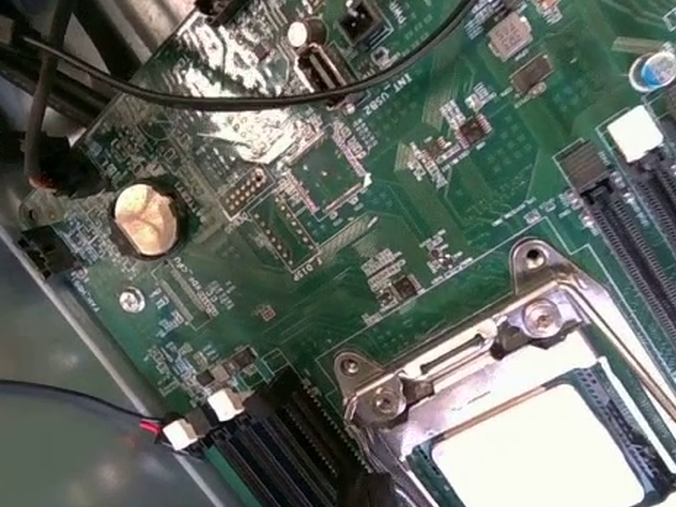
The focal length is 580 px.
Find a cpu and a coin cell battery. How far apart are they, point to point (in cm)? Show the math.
Cpu: pixel (532, 459), depth: about 14.9 cm
Coin cell battery: pixel (143, 216), depth: about 16.0 cm
Difference across the image: about 12.3 cm
Depth difference = 16.0 - 14.9 = 1.1 cm
Total distance = sqrt(difference across the image^2 + depth difference^2) = sqrt(12.3^2 + 1.1^2) = 12.3 cm
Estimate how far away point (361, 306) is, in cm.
15.6
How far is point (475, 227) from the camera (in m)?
0.14
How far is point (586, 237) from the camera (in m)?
0.13
